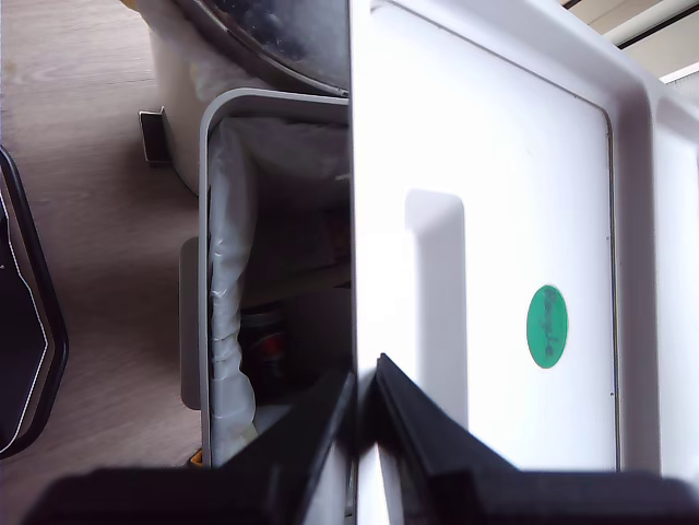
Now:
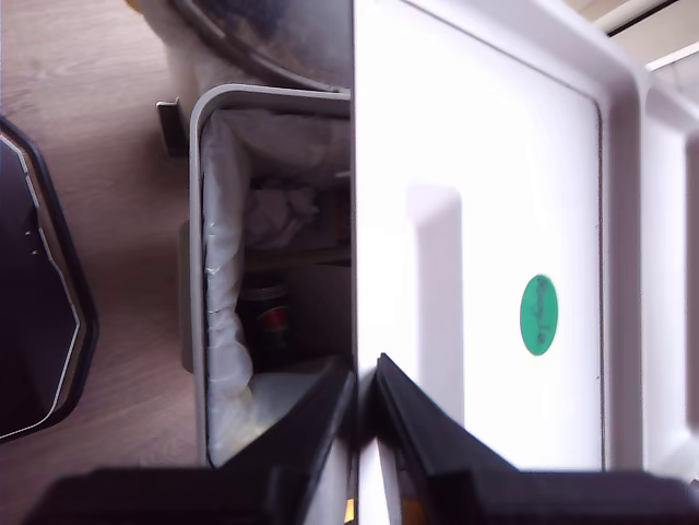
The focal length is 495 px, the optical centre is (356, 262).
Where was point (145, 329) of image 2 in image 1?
[119, 350]
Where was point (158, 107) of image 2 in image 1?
[141, 116]
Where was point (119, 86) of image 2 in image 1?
[100, 94]
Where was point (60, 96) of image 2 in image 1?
[36, 102]
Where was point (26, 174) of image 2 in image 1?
out of view
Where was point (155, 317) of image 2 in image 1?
[130, 337]
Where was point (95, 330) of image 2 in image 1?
[64, 351]
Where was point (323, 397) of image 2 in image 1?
on the gripper
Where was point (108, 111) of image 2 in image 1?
[87, 118]
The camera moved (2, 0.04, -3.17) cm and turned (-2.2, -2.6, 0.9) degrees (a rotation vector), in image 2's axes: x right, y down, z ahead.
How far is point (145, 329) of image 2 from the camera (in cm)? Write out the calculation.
Same point in image 1: (119, 350)
Lens distortion: small
With the camera's turn undone = (119, 350) rotated by (2.2, 2.6, -0.9) degrees = (149, 332)
Shift in x = 149 - 145 = 4 px, too small to triangulate
Depth ≈ 89.9 cm
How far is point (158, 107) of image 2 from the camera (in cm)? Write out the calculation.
Same point in image 1: (141, 116)
Lens distortion: small
With the camera's turn undone = (141, 116) rotated by (2.2, 2.6, -0.9) degrees = (162, 101)
Shift in y = 101 - 107 = -6 px, too small to triangulate
Depth ≈ 87.4 cm
